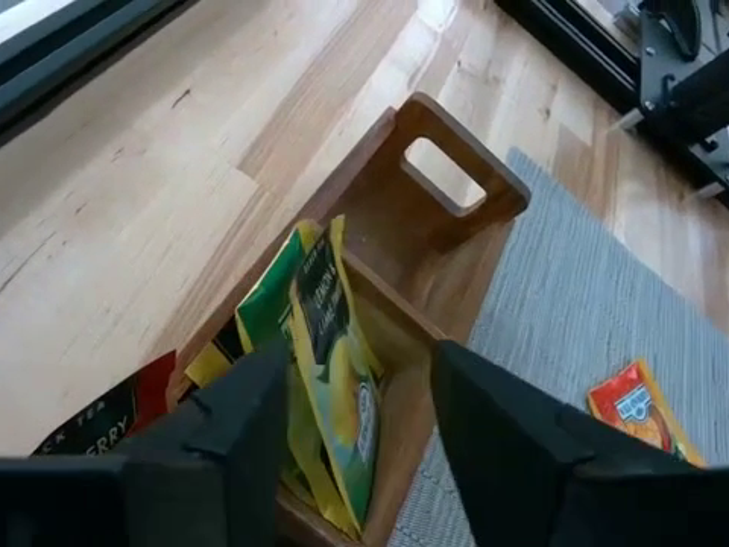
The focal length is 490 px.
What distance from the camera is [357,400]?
0.149 meters

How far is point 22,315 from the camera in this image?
0.503 feet

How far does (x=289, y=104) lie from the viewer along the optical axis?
0.258m

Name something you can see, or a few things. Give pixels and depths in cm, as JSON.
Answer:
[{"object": "yellow-green lemon-and-lime tea sachet", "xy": [331, 357], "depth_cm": 14.1}, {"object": "brown wooden three-compartment tray", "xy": [447, 266], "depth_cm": 23.1}]

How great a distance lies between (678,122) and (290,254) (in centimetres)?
46.5

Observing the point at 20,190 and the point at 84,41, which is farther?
the point at 84,41

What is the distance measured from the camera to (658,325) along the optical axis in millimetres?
353

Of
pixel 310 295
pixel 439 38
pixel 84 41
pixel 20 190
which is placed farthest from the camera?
pixel 439 38

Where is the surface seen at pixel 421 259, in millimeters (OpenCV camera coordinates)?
(27, -7, 245)

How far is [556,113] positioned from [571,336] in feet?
0.667

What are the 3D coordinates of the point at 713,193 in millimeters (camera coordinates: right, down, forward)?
(324, -74, 481)

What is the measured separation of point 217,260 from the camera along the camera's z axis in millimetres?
199

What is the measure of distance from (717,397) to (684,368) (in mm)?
33

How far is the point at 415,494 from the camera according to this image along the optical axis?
7.96 inches

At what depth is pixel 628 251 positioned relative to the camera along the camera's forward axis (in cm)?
37.4

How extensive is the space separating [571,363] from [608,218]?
14.7 centimetres

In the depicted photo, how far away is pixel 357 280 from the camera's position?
0.573 feet

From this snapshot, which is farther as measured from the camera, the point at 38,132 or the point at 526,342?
the point at 526,342
